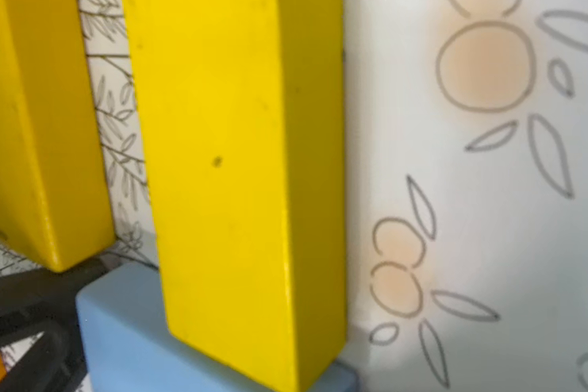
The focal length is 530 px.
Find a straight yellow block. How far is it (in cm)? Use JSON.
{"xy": [235, 29], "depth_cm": 6.8}
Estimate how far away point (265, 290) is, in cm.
7.9
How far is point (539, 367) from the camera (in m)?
0.077
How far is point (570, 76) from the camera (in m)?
0.064
